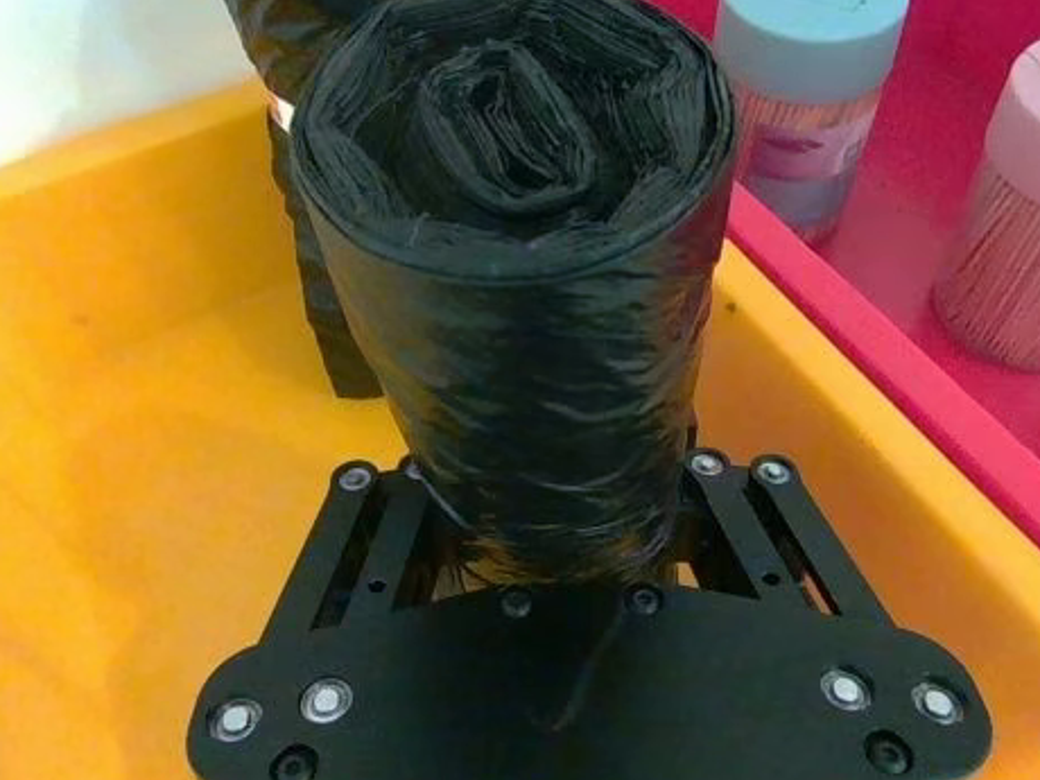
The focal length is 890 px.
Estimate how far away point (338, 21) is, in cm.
18.1
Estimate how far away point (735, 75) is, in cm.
25.1
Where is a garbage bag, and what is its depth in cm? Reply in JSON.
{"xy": [514, 143], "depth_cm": 10.4}
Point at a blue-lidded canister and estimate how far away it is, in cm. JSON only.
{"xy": [815, 10], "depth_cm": 23.6}
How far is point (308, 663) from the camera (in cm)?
10.5
